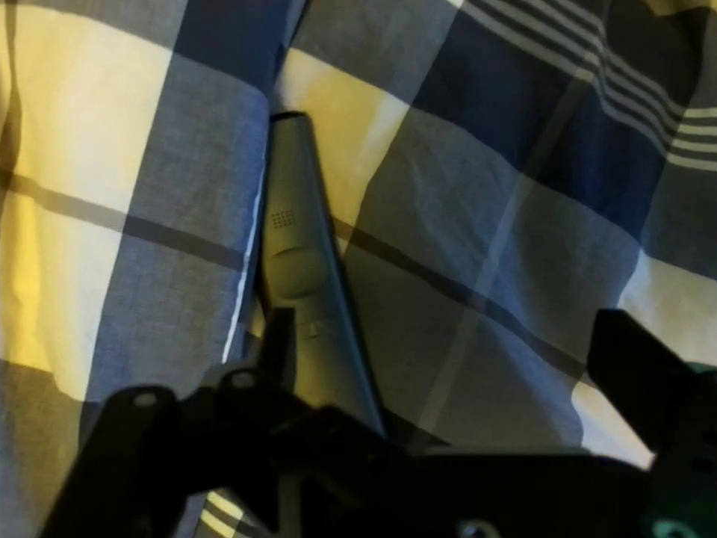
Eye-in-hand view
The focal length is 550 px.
line length the surface at (700, 221) to the surface at (197, 226) = 0.271 m
the surface at (680, 77) distance from viewpoint = 0.336 m
the surface at (245, 150) depth estimate = 0.257 m
